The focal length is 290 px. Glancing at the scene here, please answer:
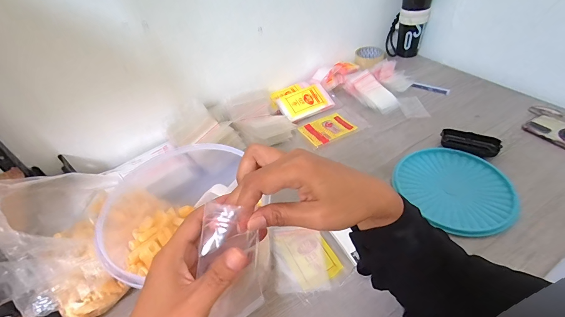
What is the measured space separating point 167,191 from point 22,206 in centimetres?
21.8

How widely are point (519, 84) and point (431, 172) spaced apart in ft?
1.856

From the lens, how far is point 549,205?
510 mm

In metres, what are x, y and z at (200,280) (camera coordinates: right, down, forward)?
(-0.059, 0.087, 0.205)

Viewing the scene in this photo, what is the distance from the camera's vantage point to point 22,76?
514mm

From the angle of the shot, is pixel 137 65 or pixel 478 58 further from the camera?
pixel 478 58

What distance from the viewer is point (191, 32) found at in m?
0.613

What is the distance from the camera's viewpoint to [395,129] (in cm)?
69.1

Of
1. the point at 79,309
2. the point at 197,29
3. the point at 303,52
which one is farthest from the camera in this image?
the point at 303,52

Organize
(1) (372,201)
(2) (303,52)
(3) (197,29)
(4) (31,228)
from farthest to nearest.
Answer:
(2) (303,52) → (3) (197,29) → (4) (31,228) → (1) (372,201)

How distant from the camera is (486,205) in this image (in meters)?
0.524

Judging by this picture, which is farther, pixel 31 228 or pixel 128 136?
pixel 128 136

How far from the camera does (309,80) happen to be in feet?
2.794

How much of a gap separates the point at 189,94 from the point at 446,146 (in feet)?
1.899

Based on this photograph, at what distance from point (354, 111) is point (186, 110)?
0.422 metres

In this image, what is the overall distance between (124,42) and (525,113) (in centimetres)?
95.2

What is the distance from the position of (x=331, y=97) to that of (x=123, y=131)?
0.521m

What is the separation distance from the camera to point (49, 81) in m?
0.541

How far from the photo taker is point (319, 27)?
32.88 inches

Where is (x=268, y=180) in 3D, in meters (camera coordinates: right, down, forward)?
(-0.011, 0.017, 0.226)

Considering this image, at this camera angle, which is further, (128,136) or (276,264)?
(128,136)

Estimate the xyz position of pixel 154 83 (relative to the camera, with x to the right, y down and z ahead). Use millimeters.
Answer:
(-272, -159, 611)

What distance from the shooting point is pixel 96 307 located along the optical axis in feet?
1.353
